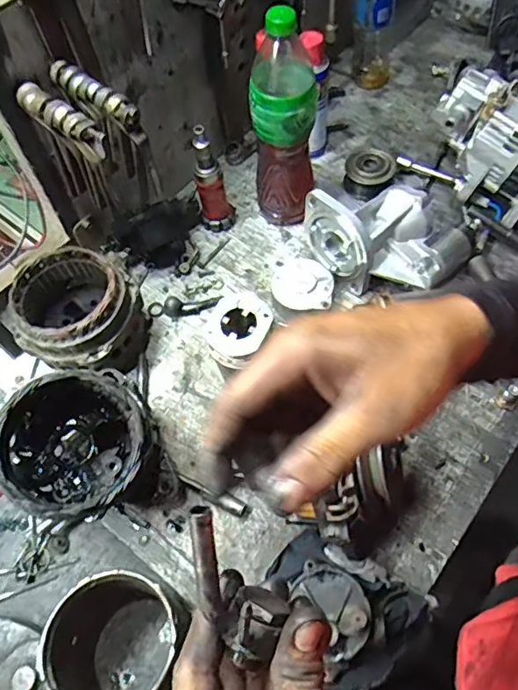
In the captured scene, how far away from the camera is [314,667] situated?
0.225m

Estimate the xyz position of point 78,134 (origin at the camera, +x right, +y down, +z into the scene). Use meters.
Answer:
(-0.167, -0.195, 0.492)

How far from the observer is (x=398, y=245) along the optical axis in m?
0.646

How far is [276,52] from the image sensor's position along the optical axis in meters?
0.566

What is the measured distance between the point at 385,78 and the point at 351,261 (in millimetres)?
472

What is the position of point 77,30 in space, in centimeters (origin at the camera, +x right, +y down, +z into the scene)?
(-17.6, -30.5, 51.7)

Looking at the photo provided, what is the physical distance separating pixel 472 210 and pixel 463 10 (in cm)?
49.4

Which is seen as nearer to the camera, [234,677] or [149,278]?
[234,677]

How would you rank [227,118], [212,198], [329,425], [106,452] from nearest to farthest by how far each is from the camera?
[329,425] < [106,452] < [212,198] < [227,118]

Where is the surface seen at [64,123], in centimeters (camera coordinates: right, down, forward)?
(-18.1, -20.7, 49.5)

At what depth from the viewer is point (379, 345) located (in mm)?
228

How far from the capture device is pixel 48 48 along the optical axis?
1.702 feet

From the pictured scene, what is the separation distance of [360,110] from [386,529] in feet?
2.234

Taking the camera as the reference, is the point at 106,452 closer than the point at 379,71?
Yes

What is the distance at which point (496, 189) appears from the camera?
0.699 metres

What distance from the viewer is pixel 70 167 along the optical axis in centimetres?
57.5

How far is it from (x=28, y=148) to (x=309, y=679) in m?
0.567

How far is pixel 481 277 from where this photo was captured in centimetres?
67.5

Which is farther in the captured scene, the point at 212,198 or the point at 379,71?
the point at 379,71

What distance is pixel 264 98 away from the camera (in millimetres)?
585

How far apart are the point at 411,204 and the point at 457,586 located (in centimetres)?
65.5

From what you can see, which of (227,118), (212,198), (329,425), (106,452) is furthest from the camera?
(227,118)

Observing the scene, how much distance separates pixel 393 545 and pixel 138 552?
0.267m
